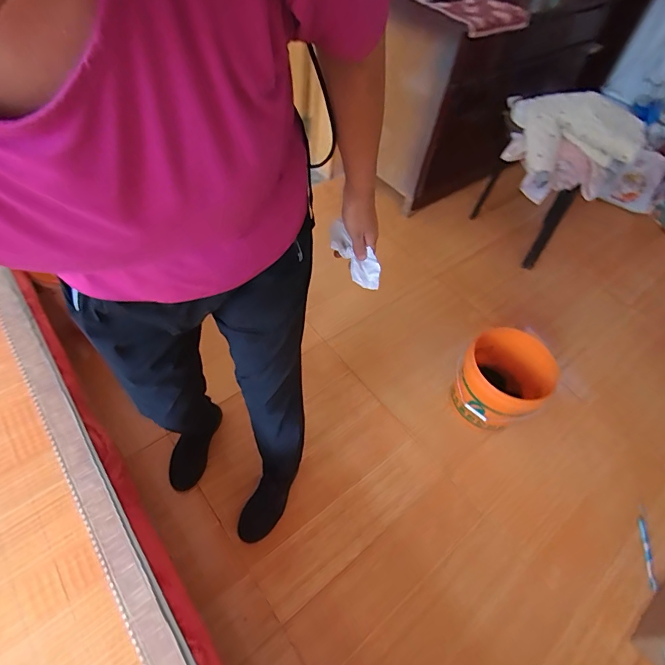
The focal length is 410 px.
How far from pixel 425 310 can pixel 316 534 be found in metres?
0.935

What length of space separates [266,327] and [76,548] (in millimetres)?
469

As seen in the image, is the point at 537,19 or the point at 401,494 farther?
the point at 537,19

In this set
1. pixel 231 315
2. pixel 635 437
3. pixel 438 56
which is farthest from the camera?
pixel 438 56

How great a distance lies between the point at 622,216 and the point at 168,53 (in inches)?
94.94

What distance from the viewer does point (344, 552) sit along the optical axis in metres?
1.060

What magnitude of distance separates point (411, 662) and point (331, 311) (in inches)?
43.12

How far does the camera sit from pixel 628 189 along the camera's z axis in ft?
6.614

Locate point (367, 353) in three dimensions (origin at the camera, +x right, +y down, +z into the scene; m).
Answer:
(0.133, 0.080, 1.543)

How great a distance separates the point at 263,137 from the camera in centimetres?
28.2

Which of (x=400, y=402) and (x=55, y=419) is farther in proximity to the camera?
(x=400, y=402)

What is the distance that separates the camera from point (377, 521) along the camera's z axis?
111.2 centimetres

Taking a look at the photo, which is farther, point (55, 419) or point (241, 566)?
point (241, 566)

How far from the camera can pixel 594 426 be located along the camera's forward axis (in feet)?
4.502

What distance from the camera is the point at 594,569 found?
108.7 centimetres

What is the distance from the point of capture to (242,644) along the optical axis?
94.9cm

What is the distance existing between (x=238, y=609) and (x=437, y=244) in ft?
4.998

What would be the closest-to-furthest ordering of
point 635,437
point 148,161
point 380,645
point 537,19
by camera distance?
point 148,161 < point 380,645 < point 635,437 < point 537,19

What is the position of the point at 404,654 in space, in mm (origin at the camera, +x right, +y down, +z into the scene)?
(173, 772, 985)

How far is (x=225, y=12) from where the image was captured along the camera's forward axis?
203 mm

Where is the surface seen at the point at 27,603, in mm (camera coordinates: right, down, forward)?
(-457, 405, 615)

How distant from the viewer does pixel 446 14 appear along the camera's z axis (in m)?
1.419

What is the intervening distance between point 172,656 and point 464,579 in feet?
2.564
